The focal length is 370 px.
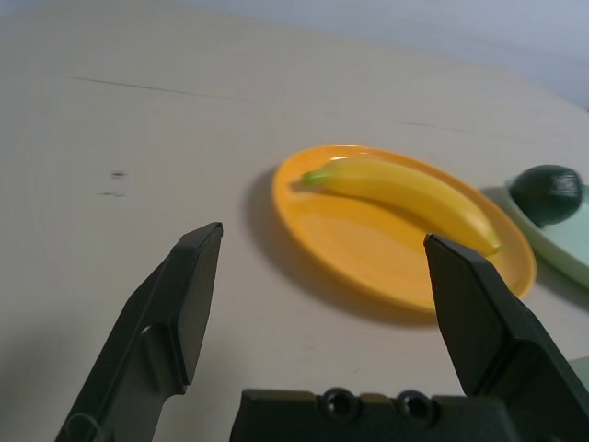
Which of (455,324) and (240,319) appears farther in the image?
(240,319)

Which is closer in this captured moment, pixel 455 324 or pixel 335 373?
pixel 455 324

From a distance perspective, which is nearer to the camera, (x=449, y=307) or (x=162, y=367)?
(x=162, y=367)

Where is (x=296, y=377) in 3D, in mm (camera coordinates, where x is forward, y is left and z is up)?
(152, -1, -65)

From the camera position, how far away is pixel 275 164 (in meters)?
0.29

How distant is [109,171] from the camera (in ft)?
0.79

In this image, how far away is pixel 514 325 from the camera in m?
0.08

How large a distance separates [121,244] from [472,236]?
0.23m

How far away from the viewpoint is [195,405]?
0.14 m

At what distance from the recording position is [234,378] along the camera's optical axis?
14.7cm

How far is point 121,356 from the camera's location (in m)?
0.07

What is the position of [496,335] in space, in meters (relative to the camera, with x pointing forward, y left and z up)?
(0.082, -0.046, -0.026)

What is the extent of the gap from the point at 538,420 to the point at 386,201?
0.22 meters

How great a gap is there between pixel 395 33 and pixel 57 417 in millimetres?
808

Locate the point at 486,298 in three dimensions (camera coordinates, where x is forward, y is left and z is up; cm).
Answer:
(8.8, -4.7, -1.8)

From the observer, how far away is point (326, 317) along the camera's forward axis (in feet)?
0.59

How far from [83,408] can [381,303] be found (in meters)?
0.16

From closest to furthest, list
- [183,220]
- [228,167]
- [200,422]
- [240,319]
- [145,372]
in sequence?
[145,372]
[200,422]
[240,319]
[183,220]
[228,167]

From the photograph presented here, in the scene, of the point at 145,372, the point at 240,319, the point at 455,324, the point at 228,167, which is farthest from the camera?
the point at 228,167

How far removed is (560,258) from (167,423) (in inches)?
10.50

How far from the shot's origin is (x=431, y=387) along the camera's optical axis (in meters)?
0.16

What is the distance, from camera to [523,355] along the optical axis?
0.256ft

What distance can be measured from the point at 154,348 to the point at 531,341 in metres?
0.08
